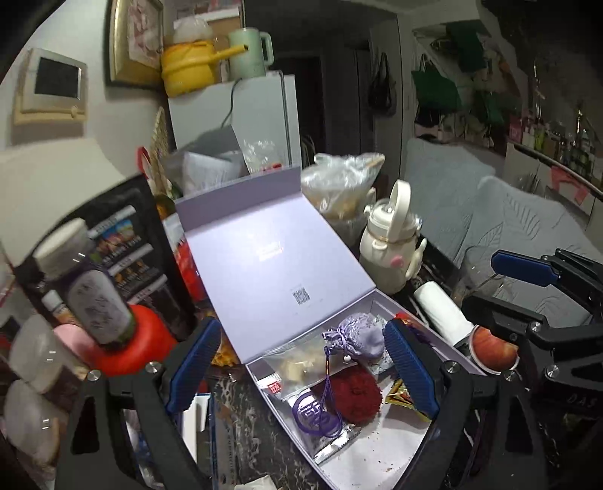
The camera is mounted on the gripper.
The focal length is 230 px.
### Checking: how far is the purple charm at (317, 415) from my camera right now?
About 20.9 cm.

### which of the handle at (400, 206) and the red pom-pom at (354, 392) does the camera see from farther away
The handle.

### I want to know how far the open lavender box at (271, 271) is from the camera.
About 32.5 cm.

### How far is the red canister at (140, 339) from me, looking through this camera?
About 17.4 cm.

### Need depth of the lilac drawstring pouch at (358, 336) from the camera.
About 24.5 cm.

### At what distance from the camera does the spot at pixel (421, 380) appear?
About 7.1 cm.

